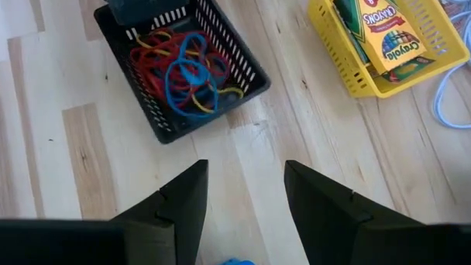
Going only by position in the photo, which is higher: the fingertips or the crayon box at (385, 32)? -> the crayon box at (385, 32)
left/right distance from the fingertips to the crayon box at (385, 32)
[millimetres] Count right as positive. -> 165
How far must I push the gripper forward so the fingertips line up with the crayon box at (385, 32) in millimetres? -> 194
